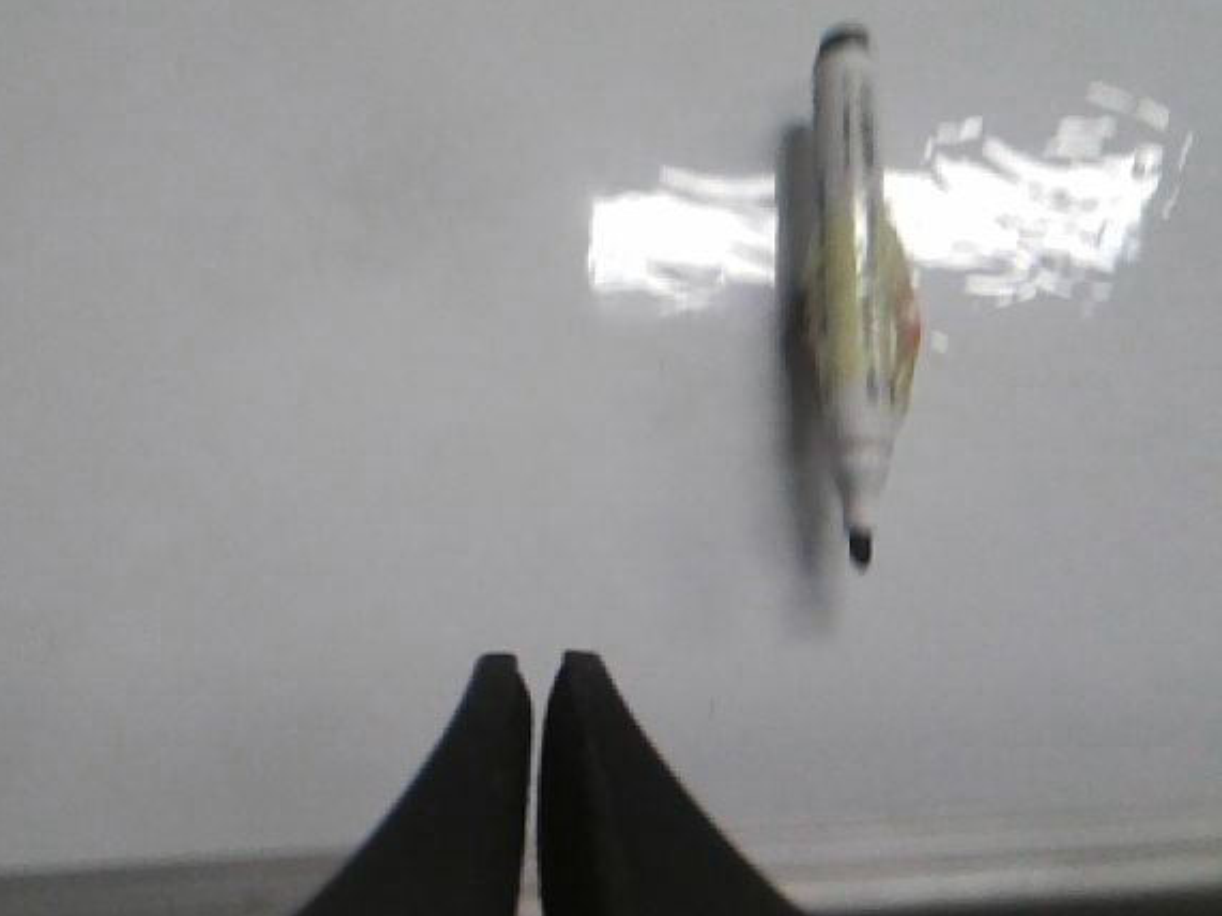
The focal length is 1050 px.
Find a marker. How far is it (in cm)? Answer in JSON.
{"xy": [863, 302], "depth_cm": 24.7}
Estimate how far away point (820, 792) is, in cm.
24.0
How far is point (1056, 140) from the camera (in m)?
0.289
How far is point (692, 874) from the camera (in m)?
0.073
